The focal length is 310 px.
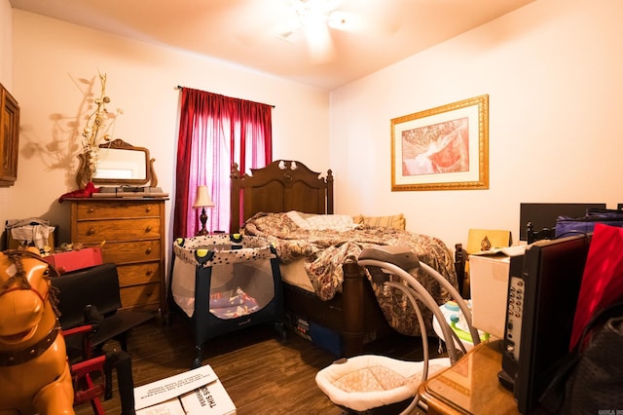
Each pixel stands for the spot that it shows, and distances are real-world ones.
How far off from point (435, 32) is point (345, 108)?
1.61 metres

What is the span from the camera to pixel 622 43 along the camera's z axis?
2.17 m

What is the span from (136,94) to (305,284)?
8.36ft

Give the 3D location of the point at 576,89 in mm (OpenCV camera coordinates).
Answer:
(2045, -912, 2357)

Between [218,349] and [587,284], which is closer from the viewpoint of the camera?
[587,284]

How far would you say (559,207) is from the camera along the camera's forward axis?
7.61ft

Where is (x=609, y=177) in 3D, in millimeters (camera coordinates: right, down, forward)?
(2180, -217, 2234)

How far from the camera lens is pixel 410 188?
3.57m

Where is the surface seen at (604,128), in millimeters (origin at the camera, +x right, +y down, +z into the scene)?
(2163, -585, 2254)

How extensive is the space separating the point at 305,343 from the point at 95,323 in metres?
1.46

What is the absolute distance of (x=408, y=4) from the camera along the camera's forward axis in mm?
2527

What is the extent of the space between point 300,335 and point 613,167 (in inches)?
105

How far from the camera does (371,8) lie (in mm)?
2562

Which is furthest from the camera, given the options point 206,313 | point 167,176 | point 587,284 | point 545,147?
point 167,176

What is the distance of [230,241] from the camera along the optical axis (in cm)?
295

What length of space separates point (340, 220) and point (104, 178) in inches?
96.4

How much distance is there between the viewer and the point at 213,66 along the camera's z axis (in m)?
3.58

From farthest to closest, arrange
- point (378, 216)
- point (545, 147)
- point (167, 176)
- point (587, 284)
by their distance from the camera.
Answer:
point (378, 216) → point (167, 176) → point (545, 147) → point (587, 284)

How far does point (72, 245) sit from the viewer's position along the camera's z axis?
91.0 inches

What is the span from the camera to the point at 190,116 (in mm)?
3326

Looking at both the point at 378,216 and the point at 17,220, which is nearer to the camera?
the point at 17,220

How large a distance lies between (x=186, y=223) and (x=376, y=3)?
2.73 m

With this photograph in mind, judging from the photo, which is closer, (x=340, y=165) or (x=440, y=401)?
(x=440, y=401)
